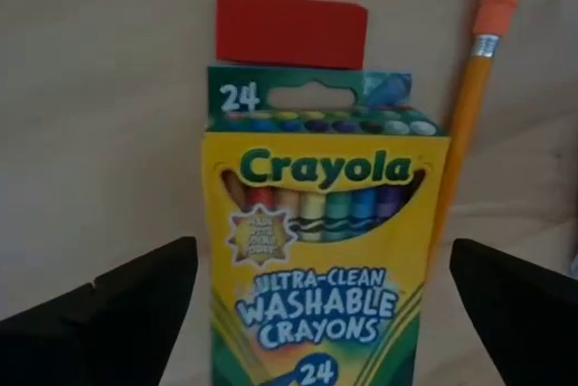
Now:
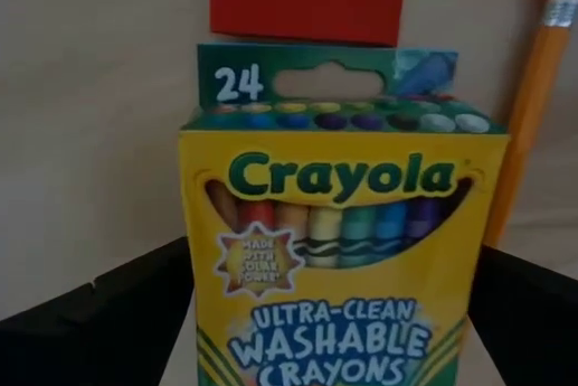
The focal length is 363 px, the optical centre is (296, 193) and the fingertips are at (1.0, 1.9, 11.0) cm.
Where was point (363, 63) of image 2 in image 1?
[339, 82]
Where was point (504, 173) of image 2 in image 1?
[448, 166]
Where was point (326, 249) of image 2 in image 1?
[313, 226]
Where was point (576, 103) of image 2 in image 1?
[503, 115]
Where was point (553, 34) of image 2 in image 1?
[480, 62]
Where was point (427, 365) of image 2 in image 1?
[395, 323]
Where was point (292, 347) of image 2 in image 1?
[286, 308]
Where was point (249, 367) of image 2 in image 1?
[252, 326]
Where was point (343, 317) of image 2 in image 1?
[328, 283]
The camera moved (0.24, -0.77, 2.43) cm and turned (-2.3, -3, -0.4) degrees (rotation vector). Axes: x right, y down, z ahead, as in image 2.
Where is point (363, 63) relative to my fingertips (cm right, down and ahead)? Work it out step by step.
Same point in image 1: (339, 82)
Lens distortion: small
Without the rotation = (339, 82) rotated by (2.3, 3, 0.4) degrees = (360, 65)
Disparity in x = 360 − 363 = -3 px, too small to triangulate
Depth by eye ≈ 9.8 cm
Right of the camera = (x − centre x) × depth ÷ focal length = (363 − 296) × 9.8 ÷ 363 = 1.8 cm
Down from the camera = (y − centre y) × depth ÷ focal length = (63 − 193) × 9.8 ÷ 363 = -3.5 cm
From the fingertips = (right, down, depth) − fingertips = (1.8, -3.5, 9.8) − (1.0, 1.9, 11.0) = (0.8, -5.4, -1.2) cm
Between the fingers? no
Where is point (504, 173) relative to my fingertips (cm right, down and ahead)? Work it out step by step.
Same point in image 1: (448, 166)
Lens distortion: small
Without the rotation = (448, 166) rotated by (2.3, 3, 0.4) degrees = (472, 152)
Disparity in x = 472 − 504 = -32 px
Pixels from centre = 472 − 296 = 176 px
Depth = (focal length × move right − pixels from centre × move ahead) ÷ disparity = (363 × 0.24 − 176 × 2.43) ÷ (-32) = (87.12 − 427.68) ÷ (-32) = -340.56 ÷ (-32) = 10.6 cm
Right of the camera = (x − centre x) × depth ÷ focal length = (504 − 296) × 10.6 ÷ 363 = 6.1 cm
Down from the camera = (y − centre y) × depth ÷ focal length = (173 − 193) × 10.6 ÷ 363 = -0.6 cm
From the fingertips = (right, down, depth) − fingertips = (6.1, -0.6, 10.6) − (1.0, 1.9, 11.0) = (5.1, -2.5, -0.4) cm
Between the fingers? no
